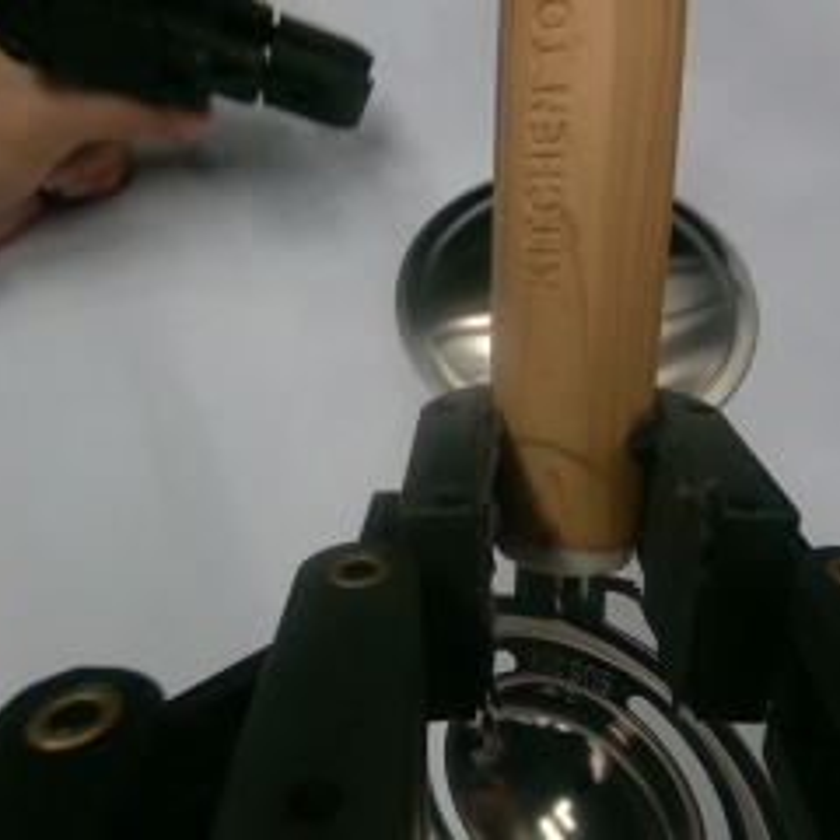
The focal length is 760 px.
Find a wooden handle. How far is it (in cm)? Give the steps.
Location: (586, 264)
Edge pixels: (491, 283), (662, 288)
Span in the image = √((662 − 491)² + (288 − 283)²) = 171 px
Physical span ≈ 2.2 cm
Depth = focal length × physical span ÷ span in the image = 760 × 2.2 ÷ 171 = 9.8 cm
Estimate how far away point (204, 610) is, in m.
0.249
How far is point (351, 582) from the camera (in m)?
0.070
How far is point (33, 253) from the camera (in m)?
0.327
